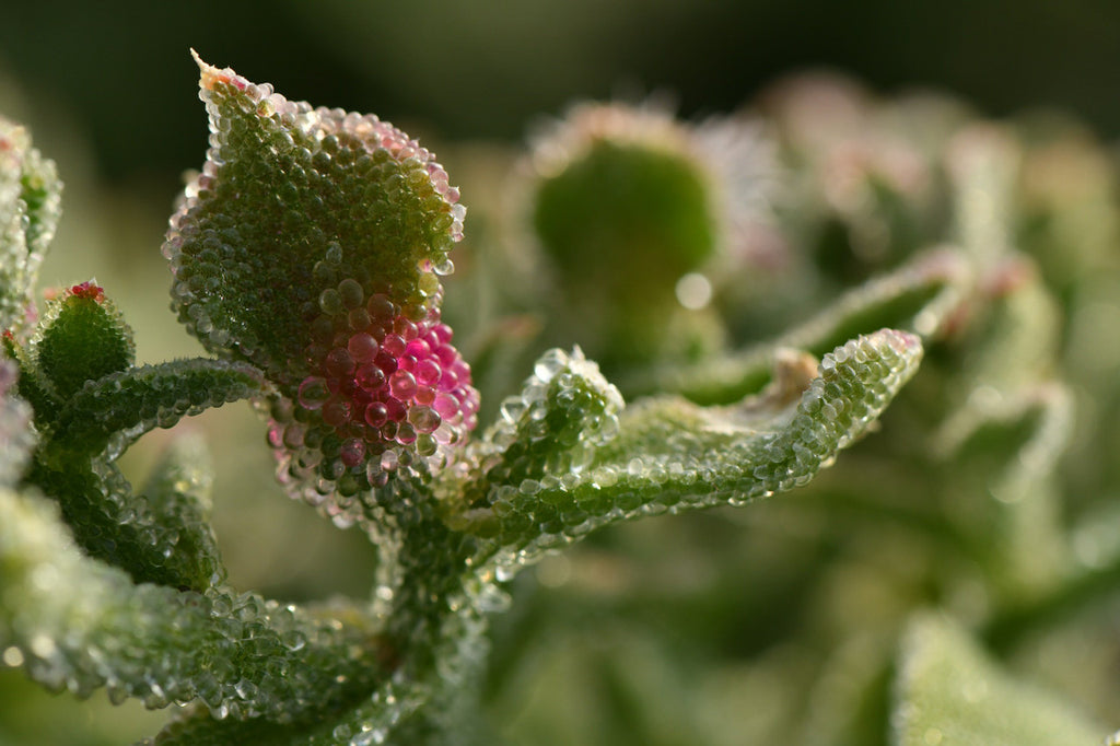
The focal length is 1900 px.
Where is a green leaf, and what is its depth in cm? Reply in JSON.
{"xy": [691, 451], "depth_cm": 6.7}
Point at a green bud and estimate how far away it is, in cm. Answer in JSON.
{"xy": [83, 339], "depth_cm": 6.2}
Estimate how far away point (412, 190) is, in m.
0.062
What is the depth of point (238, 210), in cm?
6.2
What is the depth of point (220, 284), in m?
0.062
